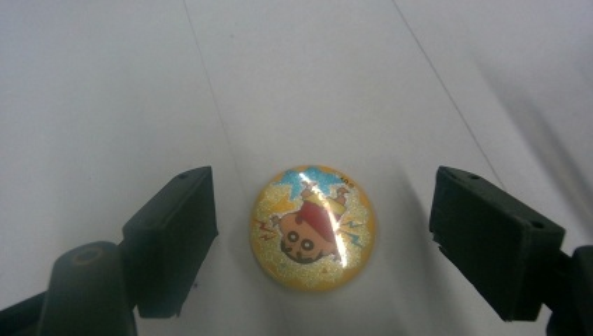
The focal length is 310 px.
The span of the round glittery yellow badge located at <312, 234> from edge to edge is 4.3 cm.
